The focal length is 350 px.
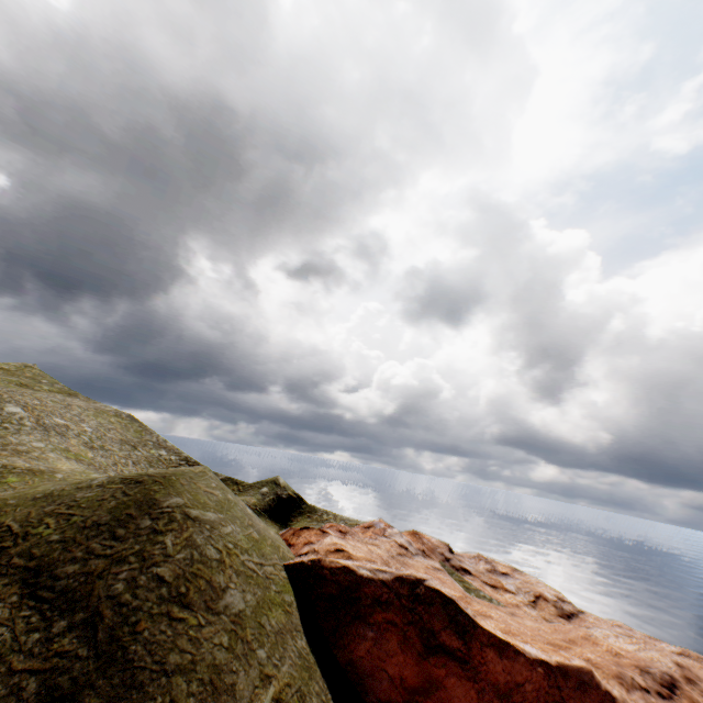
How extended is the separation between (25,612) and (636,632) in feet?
189

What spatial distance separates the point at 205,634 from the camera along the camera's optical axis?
1655cm

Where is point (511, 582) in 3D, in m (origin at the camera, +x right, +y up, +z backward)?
(18.61, -26.93, -40.94)

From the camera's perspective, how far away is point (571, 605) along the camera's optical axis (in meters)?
40.4

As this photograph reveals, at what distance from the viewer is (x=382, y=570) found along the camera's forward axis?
2411cm

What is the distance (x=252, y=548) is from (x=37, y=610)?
10.5m

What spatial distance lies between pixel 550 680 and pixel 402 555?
13.2m

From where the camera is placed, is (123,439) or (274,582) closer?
(274,582)

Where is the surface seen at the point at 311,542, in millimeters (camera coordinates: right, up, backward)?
(-3201, -15215, -28062)

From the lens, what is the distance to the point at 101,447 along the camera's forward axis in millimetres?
43438

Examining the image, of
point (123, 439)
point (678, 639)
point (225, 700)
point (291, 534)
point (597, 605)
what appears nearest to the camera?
point (225, 700)

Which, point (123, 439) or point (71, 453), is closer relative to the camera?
point (71, 453)

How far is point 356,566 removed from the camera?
2397 centimetres

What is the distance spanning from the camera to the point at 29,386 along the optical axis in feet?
187

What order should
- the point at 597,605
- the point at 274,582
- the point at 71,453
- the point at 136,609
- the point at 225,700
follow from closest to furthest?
1. the point at 225,700
2. the point at 136,609
3. the point at 274,582
4. the point at 71,453
5. the point at 597,605

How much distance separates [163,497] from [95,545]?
13.7ft

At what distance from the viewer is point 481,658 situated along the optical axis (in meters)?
20.7

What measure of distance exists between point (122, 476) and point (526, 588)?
4372cm

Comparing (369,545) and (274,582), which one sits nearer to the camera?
(274,582)

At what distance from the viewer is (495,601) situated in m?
35.1

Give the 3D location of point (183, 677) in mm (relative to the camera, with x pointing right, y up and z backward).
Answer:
(-6977, -13565, -14641)

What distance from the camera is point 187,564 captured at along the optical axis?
742 inches

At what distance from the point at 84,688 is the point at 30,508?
12480 mm
